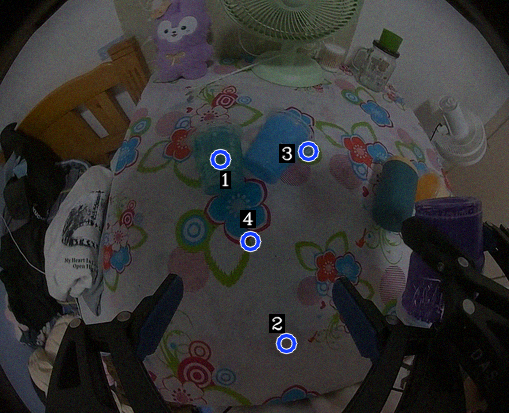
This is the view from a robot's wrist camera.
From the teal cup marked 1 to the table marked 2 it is 238 mm.
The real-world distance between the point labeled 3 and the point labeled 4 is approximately 168 mm.
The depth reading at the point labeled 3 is 287 mm.
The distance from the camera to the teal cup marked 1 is 214 mm.
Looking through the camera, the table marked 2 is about 208 mm away.
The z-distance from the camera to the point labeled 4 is 246 mm.
